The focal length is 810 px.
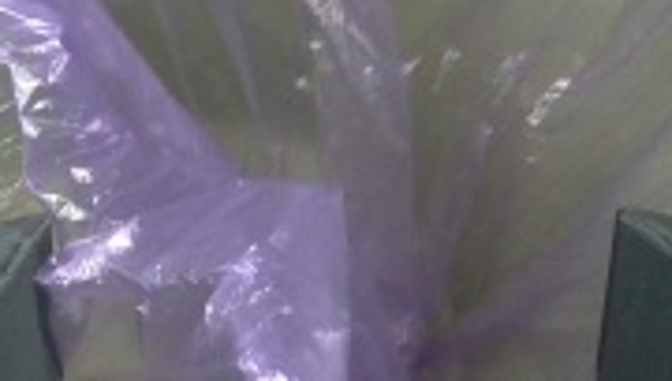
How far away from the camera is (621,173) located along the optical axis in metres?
0.17

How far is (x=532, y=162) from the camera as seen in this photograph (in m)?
0.18

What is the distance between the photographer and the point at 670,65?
0.504ft

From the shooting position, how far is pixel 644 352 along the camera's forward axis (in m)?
0.10

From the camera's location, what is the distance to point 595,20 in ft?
0.53

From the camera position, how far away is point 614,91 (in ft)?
0.53

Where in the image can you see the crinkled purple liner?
(218, 255)

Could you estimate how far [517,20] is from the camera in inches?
6.61
